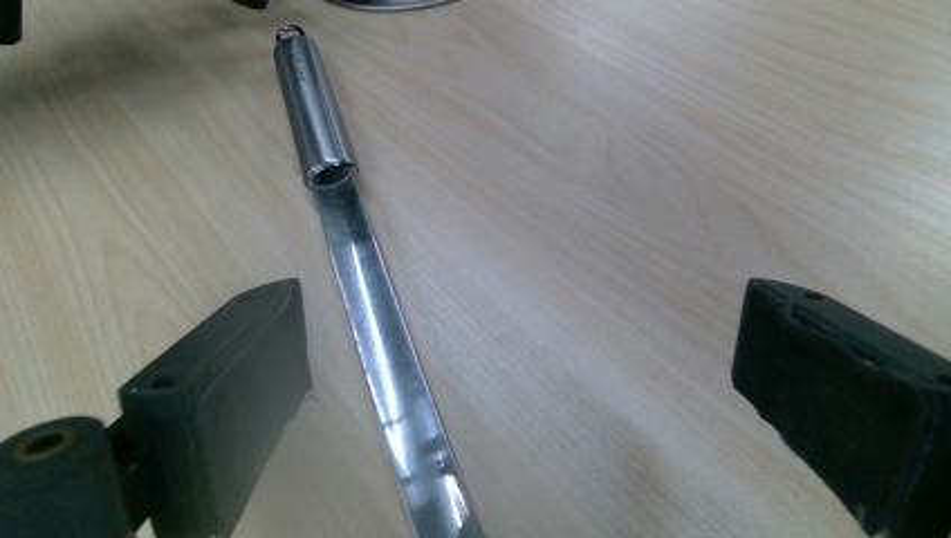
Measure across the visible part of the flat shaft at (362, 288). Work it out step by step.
True span: about 1.8 cm
Edge pixels: (341, 296), (390, 279)
Span in the image = sqrt((390 - 341)^2 + (296 - 279)^2) = 52 px
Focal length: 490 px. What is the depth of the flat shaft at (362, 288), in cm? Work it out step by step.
Depth = focal length * true span / span in the image = 490 * 1.8 / 52 = 17.0 cm
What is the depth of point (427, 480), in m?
0.14
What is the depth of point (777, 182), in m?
0.18
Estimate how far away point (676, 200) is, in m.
0.18
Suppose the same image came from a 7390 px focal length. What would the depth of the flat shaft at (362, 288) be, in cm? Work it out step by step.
Depth = focal length * true span / span in the image = 7390 * 1.8 / 52 = 255.8 cm
